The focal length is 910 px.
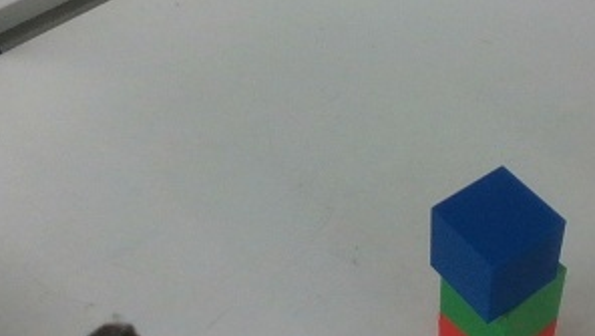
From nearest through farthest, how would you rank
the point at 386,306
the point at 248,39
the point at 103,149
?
1. the point at 386,306
2. the point at 103,149
3. the point at 248,39

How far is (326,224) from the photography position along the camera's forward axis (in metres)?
0.654

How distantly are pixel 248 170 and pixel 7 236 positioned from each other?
6.99 inches

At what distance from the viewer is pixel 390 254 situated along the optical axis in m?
0.632

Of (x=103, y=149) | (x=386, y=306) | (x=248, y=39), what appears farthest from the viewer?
(x=248, y=39)

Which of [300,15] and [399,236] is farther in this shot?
[300,15]

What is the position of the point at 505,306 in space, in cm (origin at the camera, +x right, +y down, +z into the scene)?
(11.0, 7.3, 47.4)

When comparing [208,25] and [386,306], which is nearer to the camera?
[386,306]

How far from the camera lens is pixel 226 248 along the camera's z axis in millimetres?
651

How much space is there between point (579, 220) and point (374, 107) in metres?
0.186

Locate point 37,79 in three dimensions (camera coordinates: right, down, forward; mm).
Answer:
(-217, -74, 787)

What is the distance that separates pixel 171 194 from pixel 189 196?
1.4 centimetres

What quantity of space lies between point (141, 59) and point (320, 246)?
0.839 ft

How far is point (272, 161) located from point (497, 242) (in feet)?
0.924

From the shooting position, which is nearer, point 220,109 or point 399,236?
point 399,236

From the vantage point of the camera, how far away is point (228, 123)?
2.393ft

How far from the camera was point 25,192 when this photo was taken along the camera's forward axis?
27.76 inches

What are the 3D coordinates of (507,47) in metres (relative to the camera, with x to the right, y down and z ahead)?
(0.178, -0.102, 0.757)

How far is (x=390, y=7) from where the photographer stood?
803 mm

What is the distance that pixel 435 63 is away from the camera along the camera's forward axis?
0.752 m

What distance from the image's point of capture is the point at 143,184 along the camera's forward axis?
69.8 centimetres

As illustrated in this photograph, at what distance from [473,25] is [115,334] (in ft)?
2.304

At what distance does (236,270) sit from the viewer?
2.090 ft
